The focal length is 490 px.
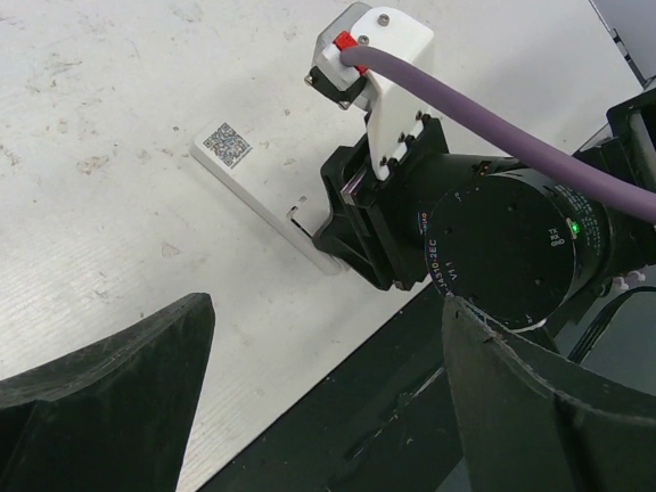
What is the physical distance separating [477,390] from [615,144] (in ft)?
0.431

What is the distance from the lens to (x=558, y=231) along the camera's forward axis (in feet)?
0.495

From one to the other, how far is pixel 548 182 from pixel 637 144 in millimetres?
61

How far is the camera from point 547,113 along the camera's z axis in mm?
554

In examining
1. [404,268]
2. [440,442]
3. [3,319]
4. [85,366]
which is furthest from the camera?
[440,442]

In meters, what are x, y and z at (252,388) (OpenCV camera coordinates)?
(-0.055, 0.105, 0.362)

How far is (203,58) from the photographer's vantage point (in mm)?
401

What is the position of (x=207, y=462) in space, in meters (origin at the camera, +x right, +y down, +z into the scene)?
(-0.083, 0.149, 0.340)

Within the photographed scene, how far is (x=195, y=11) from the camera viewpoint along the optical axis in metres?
0.406

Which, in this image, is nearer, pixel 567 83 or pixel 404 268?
pixel 404 268

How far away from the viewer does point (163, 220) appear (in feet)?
1.189

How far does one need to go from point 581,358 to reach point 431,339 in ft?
0.589

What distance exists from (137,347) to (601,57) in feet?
2.304

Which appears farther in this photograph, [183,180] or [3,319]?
[183,180]

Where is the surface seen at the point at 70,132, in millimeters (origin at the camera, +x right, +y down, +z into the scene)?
(-181, -79, 349)

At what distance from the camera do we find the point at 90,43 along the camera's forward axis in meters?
0.368

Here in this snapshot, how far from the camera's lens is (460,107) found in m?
0.146

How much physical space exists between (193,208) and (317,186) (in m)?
0.105

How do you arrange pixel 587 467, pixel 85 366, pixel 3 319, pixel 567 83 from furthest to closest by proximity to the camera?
pixel 567 83, pixel 3 319, pixel 85 366, pixel 587 467

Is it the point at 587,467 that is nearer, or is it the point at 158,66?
the point at 587,467

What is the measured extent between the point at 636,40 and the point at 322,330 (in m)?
0.653

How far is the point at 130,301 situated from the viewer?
1.123 ft

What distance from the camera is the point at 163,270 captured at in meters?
0.355
